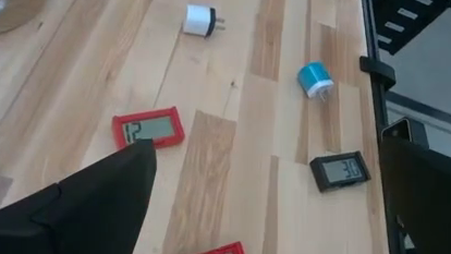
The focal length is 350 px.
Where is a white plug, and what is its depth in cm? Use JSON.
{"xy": [200, 23], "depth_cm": 42.5}
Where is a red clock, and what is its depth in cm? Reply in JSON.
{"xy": [155, 125], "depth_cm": 34.5}
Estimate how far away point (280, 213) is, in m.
0.355
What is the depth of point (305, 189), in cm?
37.9
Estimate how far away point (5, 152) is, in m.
0.297
